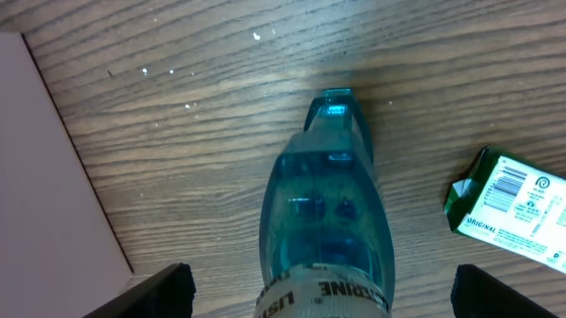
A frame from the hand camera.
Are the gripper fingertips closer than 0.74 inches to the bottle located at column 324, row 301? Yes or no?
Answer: no
